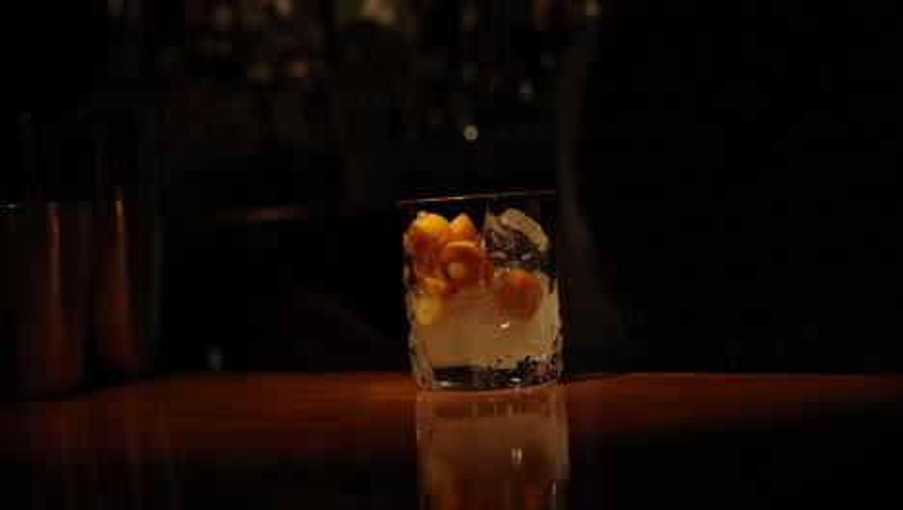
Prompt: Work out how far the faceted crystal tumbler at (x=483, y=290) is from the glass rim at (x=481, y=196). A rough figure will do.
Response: 5 centimeters

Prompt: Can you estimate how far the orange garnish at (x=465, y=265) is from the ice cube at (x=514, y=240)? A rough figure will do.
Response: 3 centimeters

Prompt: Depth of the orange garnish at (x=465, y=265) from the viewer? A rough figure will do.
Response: 107 centimeters

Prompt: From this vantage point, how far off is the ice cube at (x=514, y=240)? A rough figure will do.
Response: 108 centimeters

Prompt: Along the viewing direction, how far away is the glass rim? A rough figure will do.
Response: 108 centimeters

